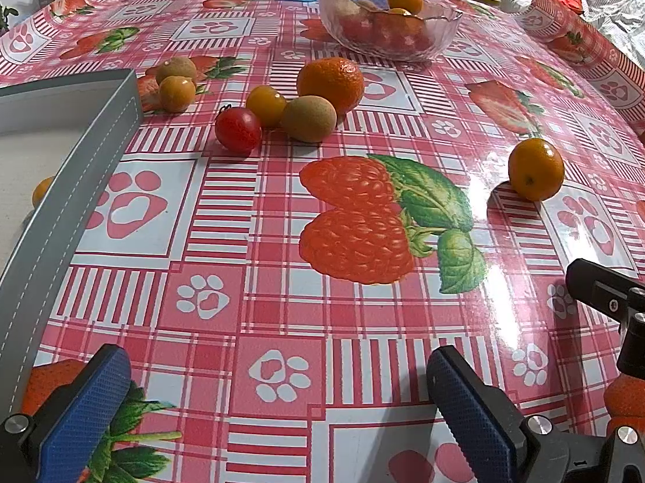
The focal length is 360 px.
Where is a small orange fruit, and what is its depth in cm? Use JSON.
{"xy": [535, 163], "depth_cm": 14.7}
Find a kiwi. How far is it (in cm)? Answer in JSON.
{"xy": [308, 119], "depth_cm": 17.4}
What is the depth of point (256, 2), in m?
0.378
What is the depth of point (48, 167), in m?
0.175
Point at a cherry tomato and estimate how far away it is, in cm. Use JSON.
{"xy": [237, 124], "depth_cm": 16.9}
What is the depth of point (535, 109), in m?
0.235
